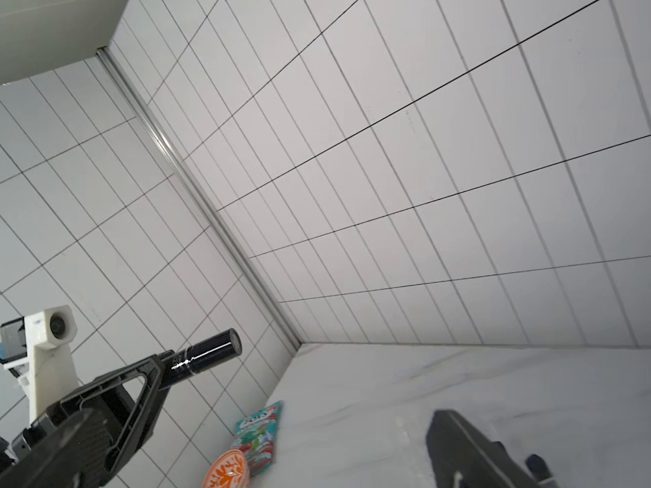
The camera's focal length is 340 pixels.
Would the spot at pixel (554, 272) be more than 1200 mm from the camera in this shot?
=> No.
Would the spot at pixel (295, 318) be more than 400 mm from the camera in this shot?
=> Yes.
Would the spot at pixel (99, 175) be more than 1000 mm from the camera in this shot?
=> No.
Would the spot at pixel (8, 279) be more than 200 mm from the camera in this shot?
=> Yes.
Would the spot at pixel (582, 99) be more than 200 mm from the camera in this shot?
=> Yes.
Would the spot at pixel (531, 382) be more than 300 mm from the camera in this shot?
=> Yes.
